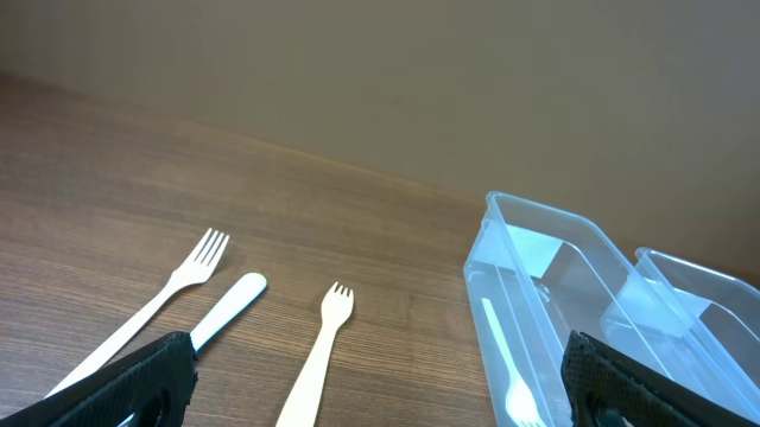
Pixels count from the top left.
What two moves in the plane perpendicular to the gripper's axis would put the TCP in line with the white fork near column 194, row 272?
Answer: 6.3 inches to the left and 4.6 inches down.
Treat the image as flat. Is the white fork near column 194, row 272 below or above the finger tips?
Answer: Above.
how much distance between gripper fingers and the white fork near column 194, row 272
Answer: 11.1 inches.
